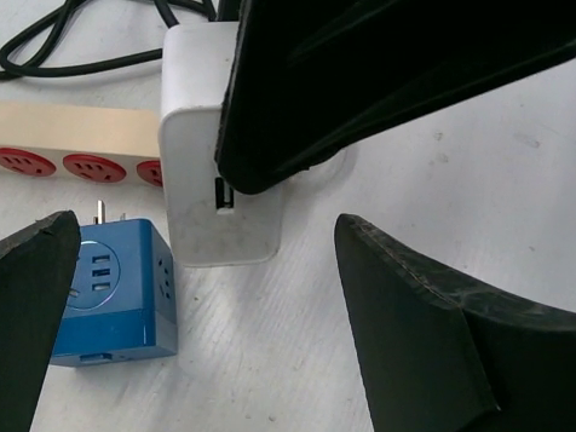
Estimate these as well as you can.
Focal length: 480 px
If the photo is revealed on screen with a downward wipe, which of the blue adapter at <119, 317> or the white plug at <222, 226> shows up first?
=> The white plug
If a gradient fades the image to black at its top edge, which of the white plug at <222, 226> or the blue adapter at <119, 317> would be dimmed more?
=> The white plug
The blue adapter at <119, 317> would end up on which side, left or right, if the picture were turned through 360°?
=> Left
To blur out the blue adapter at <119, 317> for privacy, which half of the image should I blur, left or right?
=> Left
